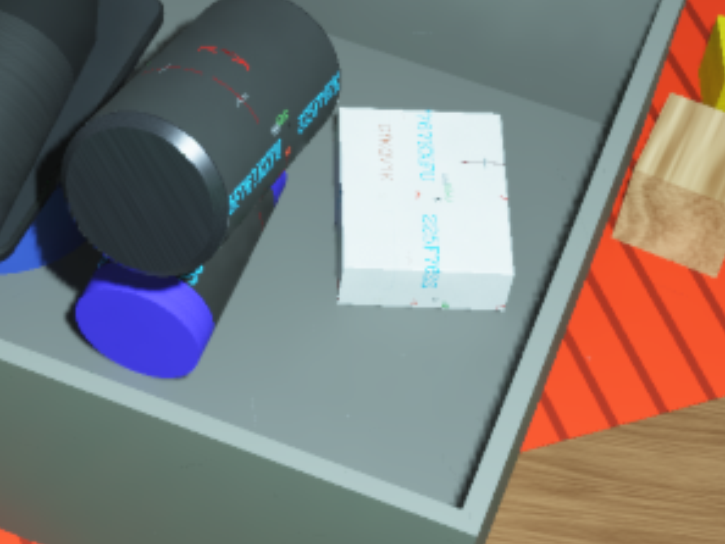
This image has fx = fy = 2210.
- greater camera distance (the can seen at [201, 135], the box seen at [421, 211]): the box
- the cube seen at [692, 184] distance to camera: 92.5 centimeters
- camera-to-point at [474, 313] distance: 92.8 centimeters
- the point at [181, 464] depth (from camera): 76.1 centimeters
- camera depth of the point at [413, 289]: 91.6 centimeters
